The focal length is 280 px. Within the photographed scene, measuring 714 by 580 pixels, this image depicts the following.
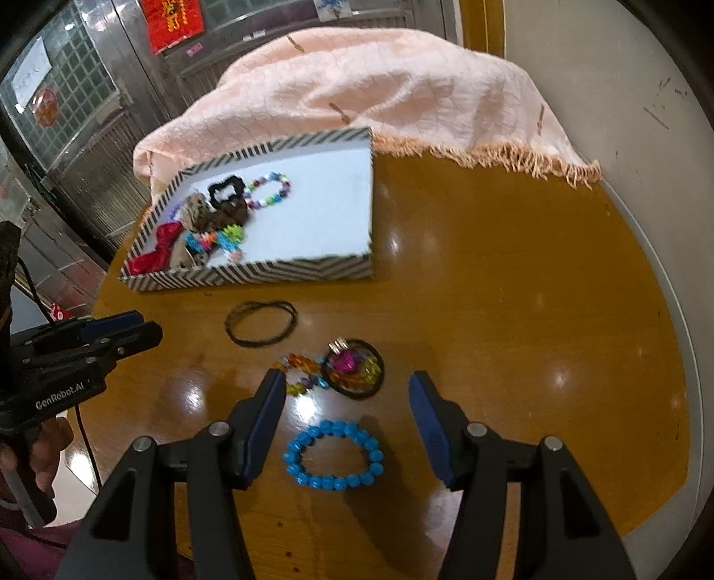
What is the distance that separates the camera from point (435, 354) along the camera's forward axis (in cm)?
19.7

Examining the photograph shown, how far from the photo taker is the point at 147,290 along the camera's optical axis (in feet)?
0.964

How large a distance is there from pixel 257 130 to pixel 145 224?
232 mm

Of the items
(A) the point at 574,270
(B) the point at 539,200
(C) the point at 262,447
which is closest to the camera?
(C) the point at 262,447

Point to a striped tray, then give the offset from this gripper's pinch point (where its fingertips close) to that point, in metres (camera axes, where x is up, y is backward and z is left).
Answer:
(268, 275), offset (0.064, -0.113, 0.071)

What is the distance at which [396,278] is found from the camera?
235 millimetres

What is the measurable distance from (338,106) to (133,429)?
522 millimetres

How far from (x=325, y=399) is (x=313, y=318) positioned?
70mm

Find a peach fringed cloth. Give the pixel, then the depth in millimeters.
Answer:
(379,89), 299 millimeters

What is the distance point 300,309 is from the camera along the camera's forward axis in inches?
9.36

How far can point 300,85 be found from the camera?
33.4 cm

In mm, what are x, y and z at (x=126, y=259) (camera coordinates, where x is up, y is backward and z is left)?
(63, -284, 300)

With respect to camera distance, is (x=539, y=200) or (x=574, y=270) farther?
(x=539, y=200)

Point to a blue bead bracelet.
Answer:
(335, 455)

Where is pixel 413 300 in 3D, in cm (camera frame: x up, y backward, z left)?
(0.3, -22.2, -5.6)

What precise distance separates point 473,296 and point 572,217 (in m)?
0.191

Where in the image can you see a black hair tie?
[261,326]

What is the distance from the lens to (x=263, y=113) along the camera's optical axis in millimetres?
334

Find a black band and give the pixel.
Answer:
[344, 368]

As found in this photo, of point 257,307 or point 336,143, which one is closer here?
point 257,307

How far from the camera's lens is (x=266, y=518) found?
154 mm

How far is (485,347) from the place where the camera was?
19.0 centimetres
